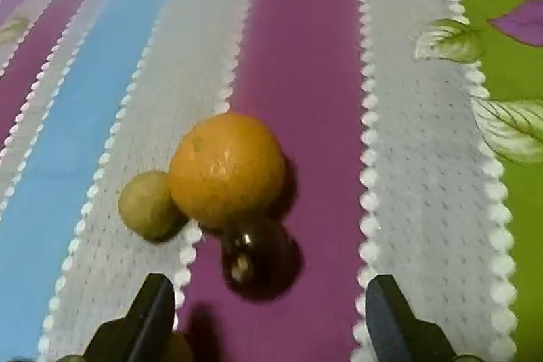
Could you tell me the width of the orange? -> Approximately 4.2 centimetres.
